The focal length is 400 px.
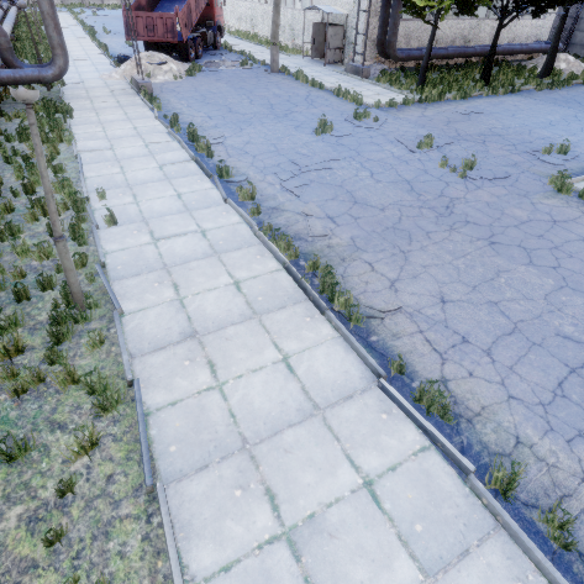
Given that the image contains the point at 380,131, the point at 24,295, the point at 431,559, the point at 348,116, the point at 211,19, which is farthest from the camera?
the point at 211,19

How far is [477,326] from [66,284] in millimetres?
6691

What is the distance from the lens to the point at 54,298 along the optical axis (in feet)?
22.4

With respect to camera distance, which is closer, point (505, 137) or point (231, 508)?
point (231, 508)

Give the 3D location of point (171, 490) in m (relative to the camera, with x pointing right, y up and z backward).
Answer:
(-1.30, -2.13, -4.49)

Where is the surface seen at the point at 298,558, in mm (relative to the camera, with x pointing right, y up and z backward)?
(65, -2551, -4035)

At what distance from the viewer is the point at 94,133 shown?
13.3 m

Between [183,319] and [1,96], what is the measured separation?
16.4 m

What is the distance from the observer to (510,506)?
4407mm

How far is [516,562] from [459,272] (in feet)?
15.9

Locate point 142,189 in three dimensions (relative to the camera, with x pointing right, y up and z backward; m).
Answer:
(-3.85, 2.67, -10.10)

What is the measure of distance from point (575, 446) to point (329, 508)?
317 cm

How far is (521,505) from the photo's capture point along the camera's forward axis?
4.42 m

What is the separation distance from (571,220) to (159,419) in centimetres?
1003

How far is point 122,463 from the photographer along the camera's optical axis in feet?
15.5

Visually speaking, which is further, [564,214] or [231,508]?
[564,214]

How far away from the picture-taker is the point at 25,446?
470 centimetres

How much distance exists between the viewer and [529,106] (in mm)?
17920

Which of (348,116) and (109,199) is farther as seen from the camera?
(348,116)

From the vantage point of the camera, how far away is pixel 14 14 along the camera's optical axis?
3404 cm

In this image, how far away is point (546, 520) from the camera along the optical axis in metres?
4.24

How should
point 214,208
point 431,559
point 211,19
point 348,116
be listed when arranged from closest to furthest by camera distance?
point 431,559, point 214,208, point 348,116, point 211,19

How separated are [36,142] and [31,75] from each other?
1397 cm
